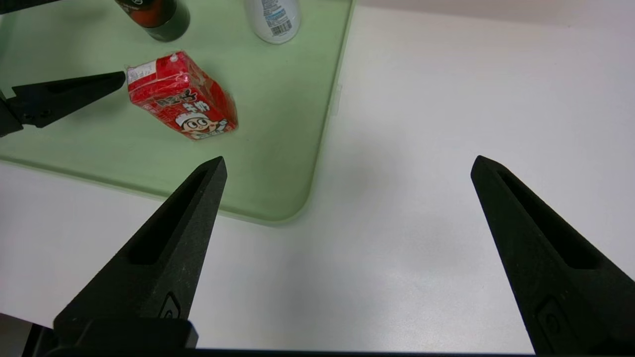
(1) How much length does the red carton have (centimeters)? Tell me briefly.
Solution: Somewhere around 8 centimeters.
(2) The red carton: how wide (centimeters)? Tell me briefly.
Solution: Around 5 centimeters across.
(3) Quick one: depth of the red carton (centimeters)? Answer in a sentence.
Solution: The camera is 23 centimeters from the red carton.
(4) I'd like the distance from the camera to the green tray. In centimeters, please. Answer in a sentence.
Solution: Its depth is about 35 centimeters.
